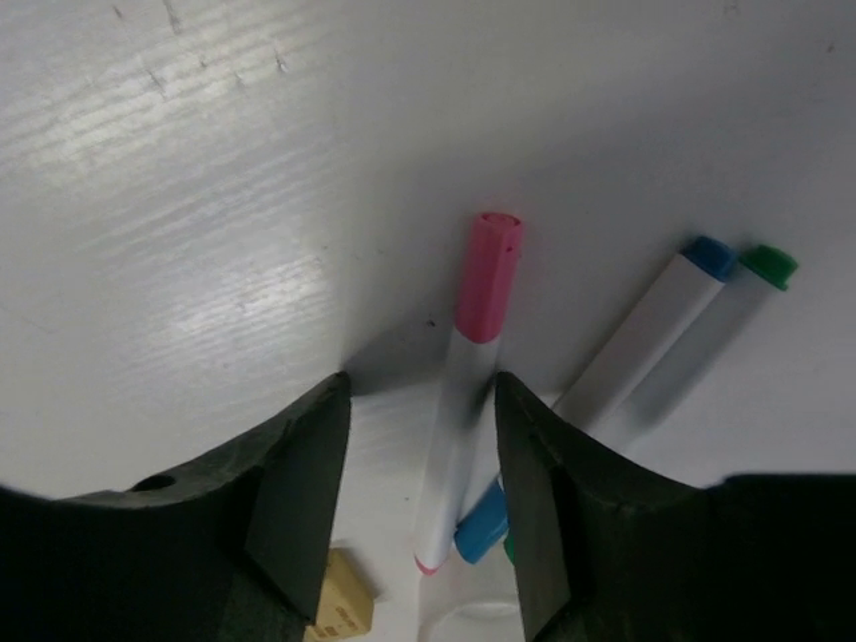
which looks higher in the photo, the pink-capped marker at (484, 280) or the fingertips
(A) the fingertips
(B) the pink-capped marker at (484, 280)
B
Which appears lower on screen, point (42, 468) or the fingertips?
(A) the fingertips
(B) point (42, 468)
B
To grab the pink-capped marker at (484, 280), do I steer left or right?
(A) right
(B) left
A
